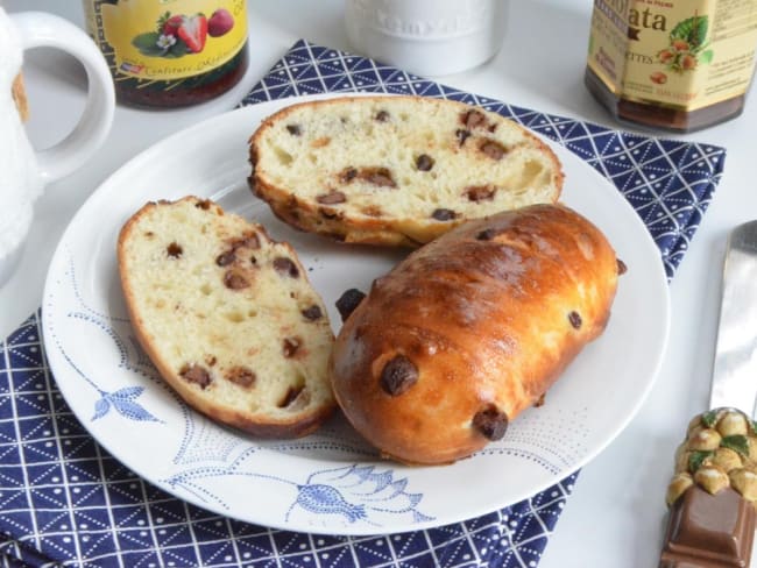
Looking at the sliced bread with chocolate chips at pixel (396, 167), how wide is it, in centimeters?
Edge to edge, the sliced bread with chocolate chips at pixel (396, 167) spans 6.3 centimeters.
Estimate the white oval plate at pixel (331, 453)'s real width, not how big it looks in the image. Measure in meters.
The real width of the white oval plate at pixel (331, 453) is roughly 0.229 meters.
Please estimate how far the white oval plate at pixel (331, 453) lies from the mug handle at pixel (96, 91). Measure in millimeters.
The actual distance between the white oval plate at pixel (331, 453) and the mug handle at pixel (96, 91) is close to 191 millimeters.
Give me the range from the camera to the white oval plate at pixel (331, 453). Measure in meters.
In this image, the depth of the white oval plate at pixel (331, 453) is roughly 0.706 meters.
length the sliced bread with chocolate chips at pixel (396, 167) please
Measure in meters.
Lengthwise, the sliced bread with chocolate chips at pixel (396, 167) comes in at around 0.133 meters.
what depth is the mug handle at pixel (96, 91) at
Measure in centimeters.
The mug handle at pixel (96, 91) appears at a camera distance of 77.6 centimeters.
